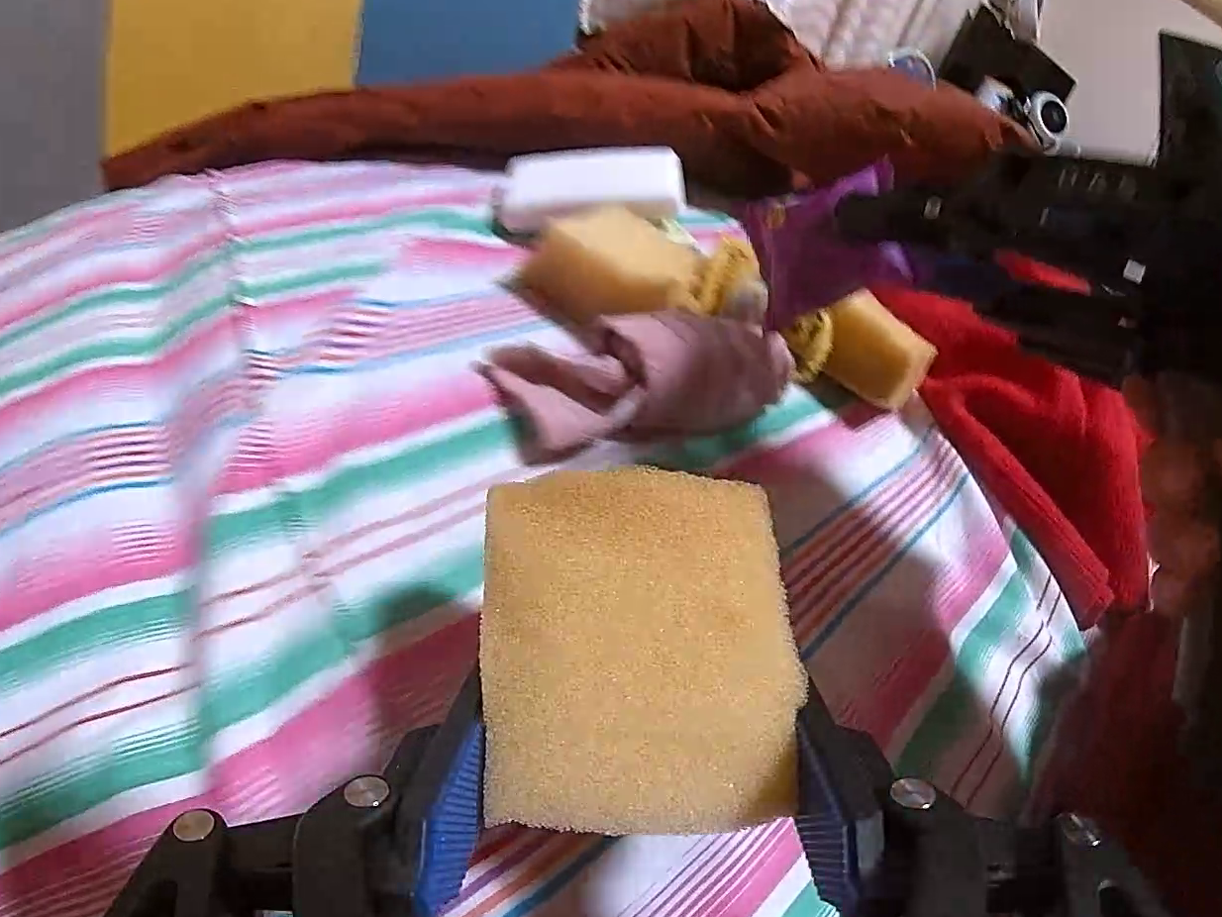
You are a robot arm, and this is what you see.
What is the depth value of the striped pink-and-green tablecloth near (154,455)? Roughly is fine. 16 centimetres
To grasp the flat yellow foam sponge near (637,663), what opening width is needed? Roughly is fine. 5 centimetres
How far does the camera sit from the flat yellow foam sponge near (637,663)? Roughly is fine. 10 centimetres
